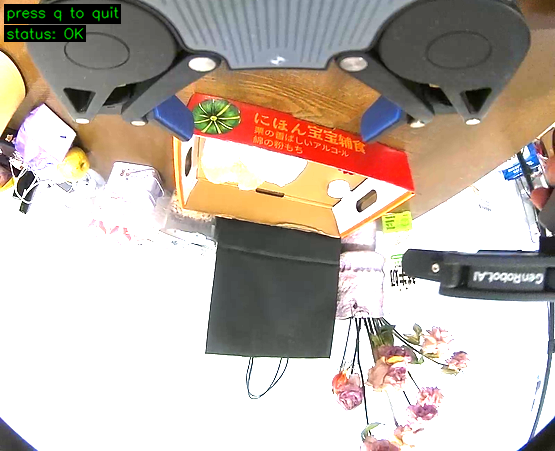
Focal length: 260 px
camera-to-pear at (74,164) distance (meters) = 0.370
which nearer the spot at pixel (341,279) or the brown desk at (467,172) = brown desk at (467,172)
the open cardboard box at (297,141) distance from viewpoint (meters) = 0.295
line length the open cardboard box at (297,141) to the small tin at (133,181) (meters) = 0.330
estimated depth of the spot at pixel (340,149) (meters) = 0.311
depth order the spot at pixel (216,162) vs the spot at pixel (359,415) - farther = spot at pixel (359,415)
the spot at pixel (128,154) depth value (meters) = 0.421
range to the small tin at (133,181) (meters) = 0.434
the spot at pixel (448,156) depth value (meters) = 0.352
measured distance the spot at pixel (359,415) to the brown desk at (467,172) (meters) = 0.629
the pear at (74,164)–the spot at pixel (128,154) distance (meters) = 0.117
